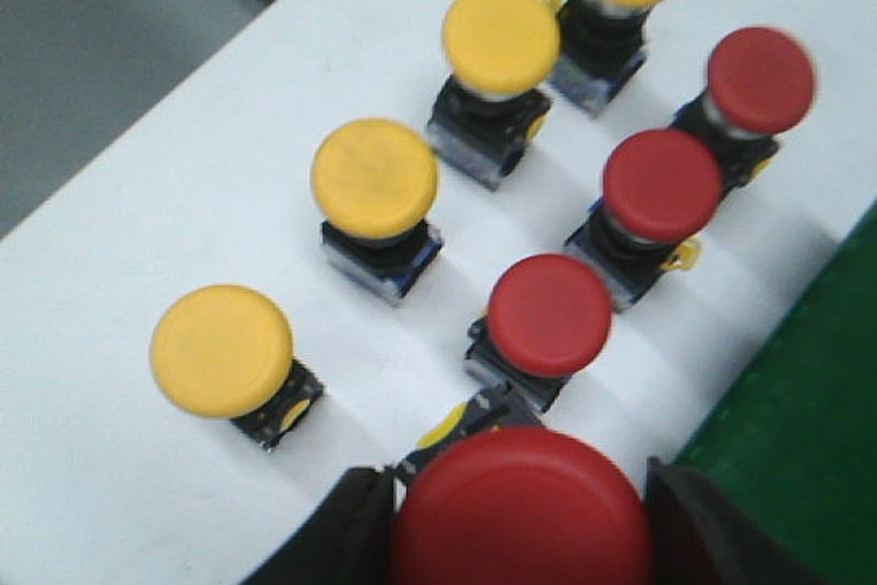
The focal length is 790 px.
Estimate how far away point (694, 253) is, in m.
0.287
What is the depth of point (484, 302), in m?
0.312
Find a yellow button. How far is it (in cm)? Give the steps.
Location: (223, 342)
Endpoints: (150, 352), (292, 352)
Size in pixels = 292 - 150 = 142 px
Real size ≈ 3.8 cm
Distance = focal length × real size / size in pixels = 790 × 3.8 / 142 = 21.1 cm
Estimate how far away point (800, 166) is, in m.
0.344
